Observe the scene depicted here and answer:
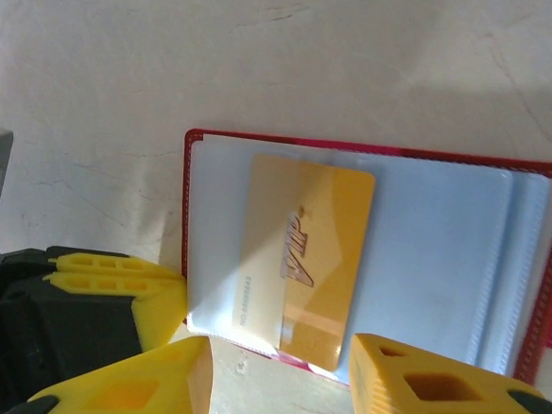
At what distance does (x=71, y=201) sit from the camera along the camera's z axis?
0.237 meters

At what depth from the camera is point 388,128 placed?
147 millimetres

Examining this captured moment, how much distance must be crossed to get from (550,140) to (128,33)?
20.1cm

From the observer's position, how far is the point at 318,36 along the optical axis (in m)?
0.155

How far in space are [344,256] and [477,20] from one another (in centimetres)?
9.7

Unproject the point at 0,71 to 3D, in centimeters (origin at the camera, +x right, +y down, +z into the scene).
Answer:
(-19.1, -9.4, 25.6)

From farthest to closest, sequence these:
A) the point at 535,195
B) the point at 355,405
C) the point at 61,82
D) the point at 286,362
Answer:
1. the point at 61,82
2. the point at 286,362
3. the point at 535,195
4. the point at 355,405

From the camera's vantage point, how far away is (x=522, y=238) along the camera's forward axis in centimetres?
12.1

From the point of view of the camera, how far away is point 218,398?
19.9 cm

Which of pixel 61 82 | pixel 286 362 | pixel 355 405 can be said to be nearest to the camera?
pixel 355 405

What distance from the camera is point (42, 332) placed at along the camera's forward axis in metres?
0.142

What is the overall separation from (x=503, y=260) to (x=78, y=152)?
231 mm

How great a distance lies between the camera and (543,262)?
0.405ft

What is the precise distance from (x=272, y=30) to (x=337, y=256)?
0.102 metres

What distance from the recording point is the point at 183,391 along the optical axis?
0.068 metres

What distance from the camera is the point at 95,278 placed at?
16.5 centimetres

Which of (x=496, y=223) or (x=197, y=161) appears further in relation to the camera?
(x=197, y=161)

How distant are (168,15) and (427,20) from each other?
0.124 meters

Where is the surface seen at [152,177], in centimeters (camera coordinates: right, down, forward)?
(-6.8, -1.6, 20.4)

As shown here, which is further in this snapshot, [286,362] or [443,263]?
[286,362]

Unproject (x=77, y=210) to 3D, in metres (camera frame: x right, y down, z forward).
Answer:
(-0.126, 0.002, 0.235)

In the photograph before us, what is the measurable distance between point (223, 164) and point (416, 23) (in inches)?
3.84
